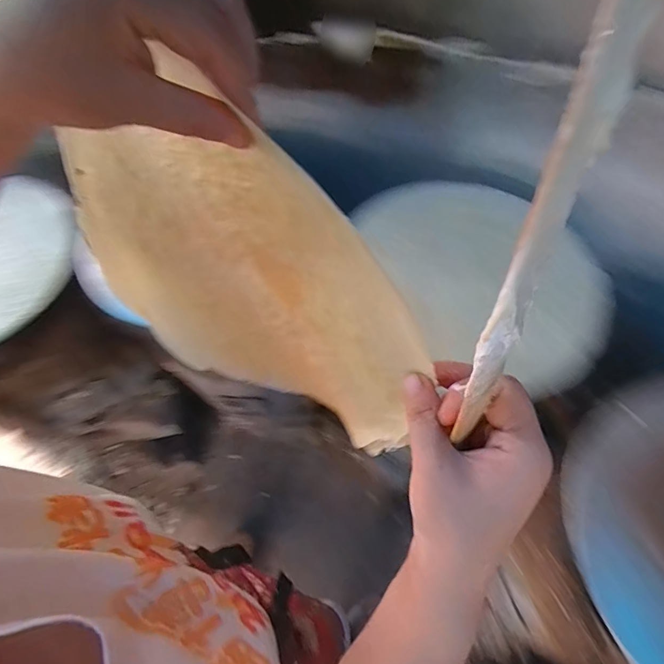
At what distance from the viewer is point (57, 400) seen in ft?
2.706

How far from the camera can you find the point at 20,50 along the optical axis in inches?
4.67

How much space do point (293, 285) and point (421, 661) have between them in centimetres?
24.5

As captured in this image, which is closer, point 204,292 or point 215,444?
point 204,292

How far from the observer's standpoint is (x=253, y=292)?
0.374m

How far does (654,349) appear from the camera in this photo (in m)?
0.830

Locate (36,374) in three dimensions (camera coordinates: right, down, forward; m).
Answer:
(-0.541, 0.078, 0.749)

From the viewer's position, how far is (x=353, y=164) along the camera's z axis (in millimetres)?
974

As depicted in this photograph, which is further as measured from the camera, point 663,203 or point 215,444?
point 215,444

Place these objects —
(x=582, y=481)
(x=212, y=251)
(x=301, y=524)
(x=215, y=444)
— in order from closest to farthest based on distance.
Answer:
(x=212, y=251) < (x=582, y=481) < (x=301, y=524) < (x=215, y=444)

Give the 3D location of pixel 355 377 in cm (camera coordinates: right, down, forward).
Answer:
(1.7, 3.5, 32.0)

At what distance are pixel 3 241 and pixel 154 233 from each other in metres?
0.577

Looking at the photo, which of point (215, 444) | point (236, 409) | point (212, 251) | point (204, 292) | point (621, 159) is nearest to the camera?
point (212, 251)

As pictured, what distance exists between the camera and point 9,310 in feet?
2.201

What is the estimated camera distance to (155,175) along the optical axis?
0.322 m

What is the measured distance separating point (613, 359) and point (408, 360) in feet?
2.687

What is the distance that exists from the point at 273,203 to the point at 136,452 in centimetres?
113.8

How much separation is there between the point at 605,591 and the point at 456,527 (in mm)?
389

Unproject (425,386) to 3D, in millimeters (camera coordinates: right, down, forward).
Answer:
(53, 31, 240)

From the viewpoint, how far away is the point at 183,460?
1243 millimetres

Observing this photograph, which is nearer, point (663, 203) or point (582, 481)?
point (582, 481)

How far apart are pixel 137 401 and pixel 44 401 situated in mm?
230

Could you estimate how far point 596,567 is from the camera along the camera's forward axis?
0.467 m
